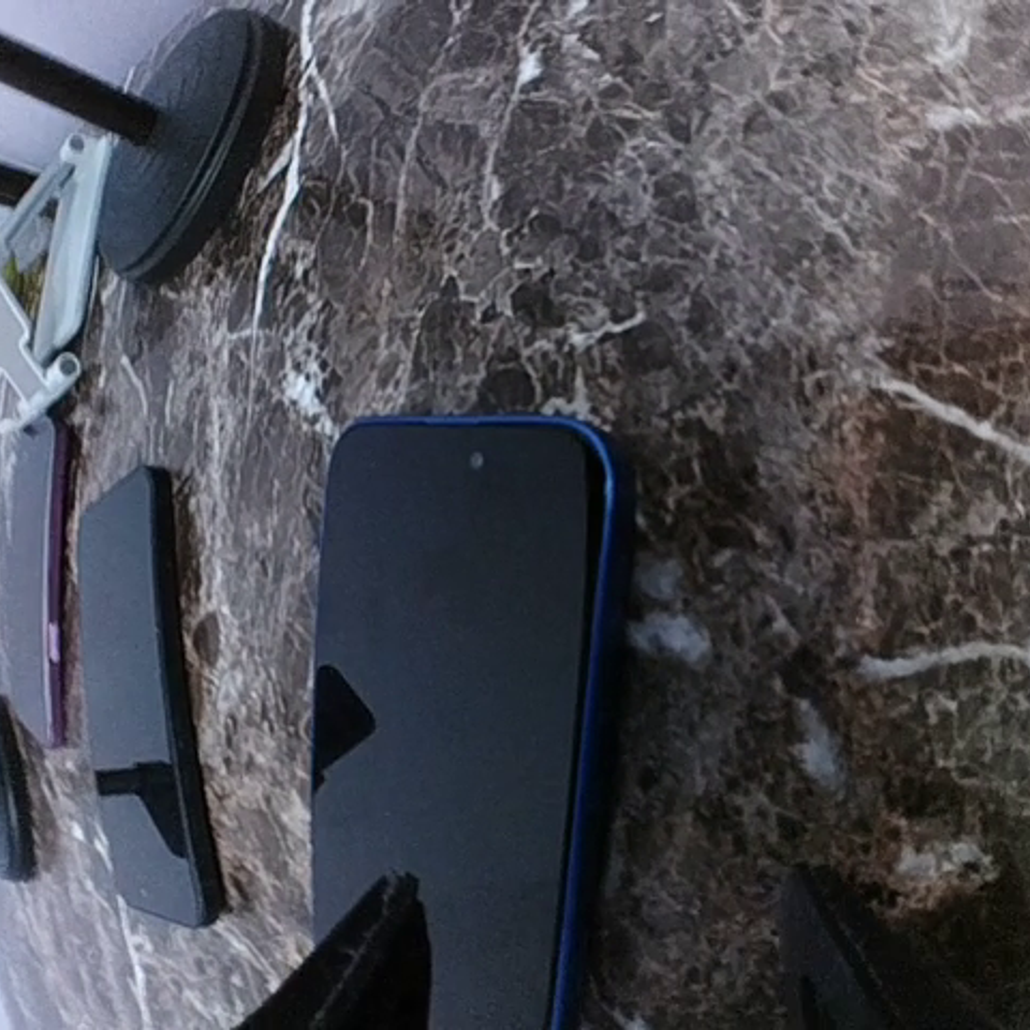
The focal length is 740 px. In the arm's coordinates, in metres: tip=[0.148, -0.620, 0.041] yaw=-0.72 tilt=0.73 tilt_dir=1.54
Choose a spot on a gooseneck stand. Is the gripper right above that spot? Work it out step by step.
Gooseneck stand: pixel (194, 129)
Where the gripper would land: (678, 858)
Gap right in the picture ≈ -0.152 m
Gap up in the picture ≈ 0.196 m
Picture right, in the arm's axes = (cos(yaw), sin(yaw)) = (cos(-0.72), sin(-0.72)) = (0.752, -0.659)
Picture up, in the arm's axes = (-sin(yaw), cos(yaw)) = (0.659, 0.752)
Move = gap right × picture right + gap up × picture up = -0.152 × (0.752, -0.659) + 0.196 × (0.659, 0.752) = (0.015, 0.248) m
Target = tip + move = (0.148, -0.620) + (0.015, 0.248) = (0.163, -0.372) m
Distance to move = √(0.015² + 0.248²) = 0.248 m
Lined up (within 0.02 m)? 0.248 ≥ 0.02, so no
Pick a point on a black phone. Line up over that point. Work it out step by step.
Black phone: pixel (142, 739)
Where the gripper would land: (678, 858)
Gap right in the picture ≈ -0.174 m
Gap up in the picture ≈ 0.000 m
Picture right, in the arm's axes = (cos(yaw), sin(yaw)) = (cos(-0.72), sin(-0.72)) = (0.752, -0.659)
Picture up, in the arm's axes = (-sin(yaw), cos(yaw)) = (0.659, 0.752)
Move = gap right × picture right + gap up × picture up = -0.174 × (0.752, -0.659) + 0.000 × (0.659, 0.752) = (-0.131, 0.115) m
Target = tip + move = (0.148, -0.620) + (-0.131, 0.115) = (0.017, -0.505) m
Distance to move = √((-0.131)² + 0.115²) = 0.174 m
Lined up before the move (within 0.02 m)? 0.174 ≥ 0.02, so no
